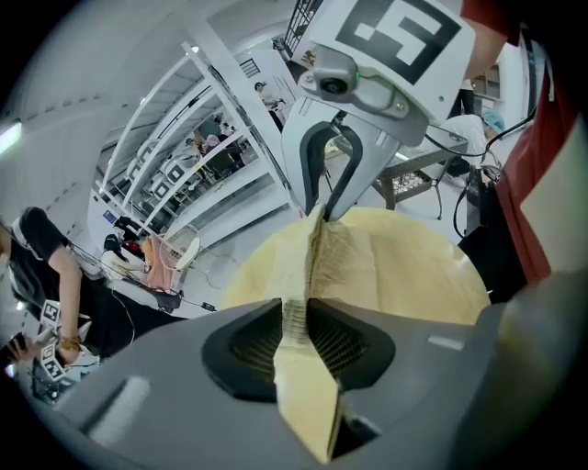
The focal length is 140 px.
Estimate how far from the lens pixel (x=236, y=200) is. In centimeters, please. Estimated at 220.9 centimeters.
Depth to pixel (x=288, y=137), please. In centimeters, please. Its depth is about 10.5 centimeters.
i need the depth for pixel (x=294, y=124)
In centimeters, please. Somewhere near 9.8 centimeters.
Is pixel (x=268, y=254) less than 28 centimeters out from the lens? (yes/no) no
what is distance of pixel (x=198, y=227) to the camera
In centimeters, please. Around 243.3 centimeters.
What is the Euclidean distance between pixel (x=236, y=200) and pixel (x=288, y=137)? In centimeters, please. That's roughly 235.0 centimeters.
